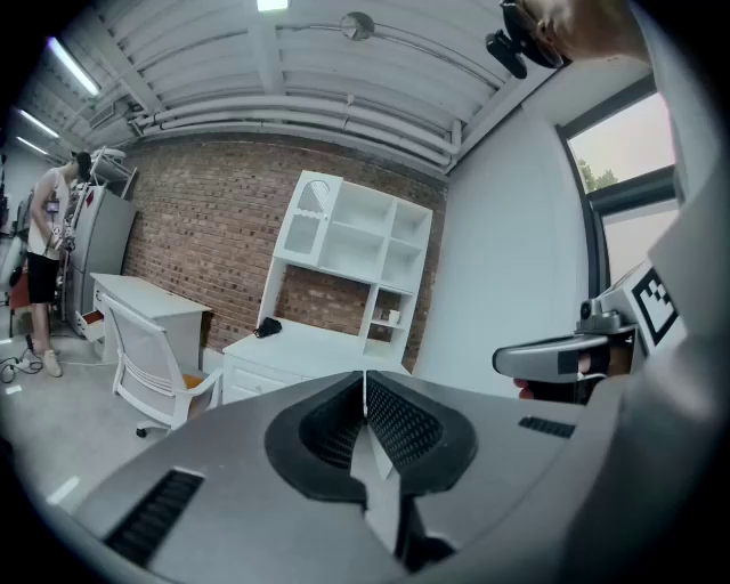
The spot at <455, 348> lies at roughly 43.6 inches from the camera.
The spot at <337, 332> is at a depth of 51.9 inches.
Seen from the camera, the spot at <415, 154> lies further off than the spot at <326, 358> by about 17.0 inches.
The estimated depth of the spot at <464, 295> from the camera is 45.4 inches.
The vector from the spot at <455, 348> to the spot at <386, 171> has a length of 66.2 inches.
